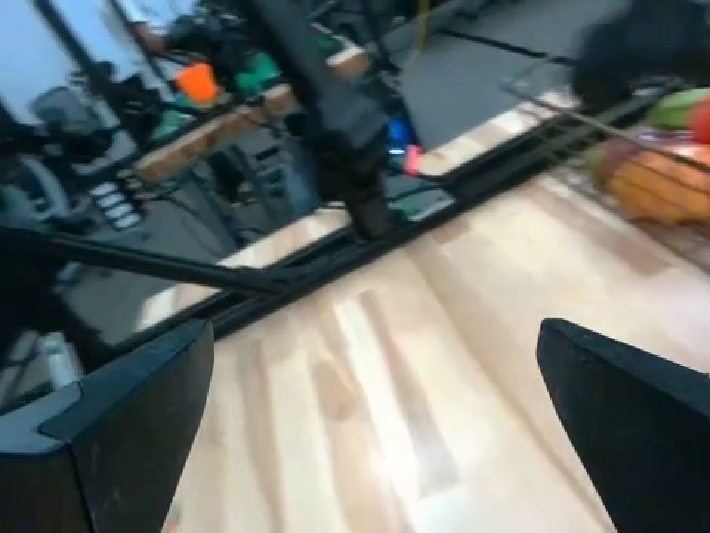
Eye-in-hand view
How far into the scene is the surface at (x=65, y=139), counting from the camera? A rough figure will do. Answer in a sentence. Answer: From the lens, the surface at (x=65, y=139) is about 1560 millimeters away.
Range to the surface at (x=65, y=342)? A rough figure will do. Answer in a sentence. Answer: Along the camera's viewing axis, the surface at (x=65, y=342) is 504 millimeters out.
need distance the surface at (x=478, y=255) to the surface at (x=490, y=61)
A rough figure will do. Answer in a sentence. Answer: The distance from the surface at (x=478, y=255) to the surface at (x=490, y=61) is 3084 millimeters.
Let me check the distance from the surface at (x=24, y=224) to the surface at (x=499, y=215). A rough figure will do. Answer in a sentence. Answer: Taking depth into account, the surface at (x=24, y=224) and the surface at (x=499, y=215) are 481 millimeters apart.
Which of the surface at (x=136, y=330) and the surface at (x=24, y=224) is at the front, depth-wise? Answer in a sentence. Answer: Of the surface at (x=136, y=330) and the surface at (x=24, y=224), the shallower in depth is the surface at (x=24, y=224).
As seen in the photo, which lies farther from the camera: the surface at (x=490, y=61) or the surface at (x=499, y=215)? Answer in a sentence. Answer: In terms of distance to the camera, between the surface at (x=490, y=61) and the surface at (x=499, y=215) the larger belongs to the surface at (x=490, y=61).
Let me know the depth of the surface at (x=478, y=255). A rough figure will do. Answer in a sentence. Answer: The distance between the lens and the surface at (x=478, y=255) is 487 millimeters.
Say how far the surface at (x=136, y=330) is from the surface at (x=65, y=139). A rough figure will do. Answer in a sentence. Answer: The Euclidean distance from the surface at (x=136, y=330) to the surface at (x=65, y=139) measures 1241 millimeters.
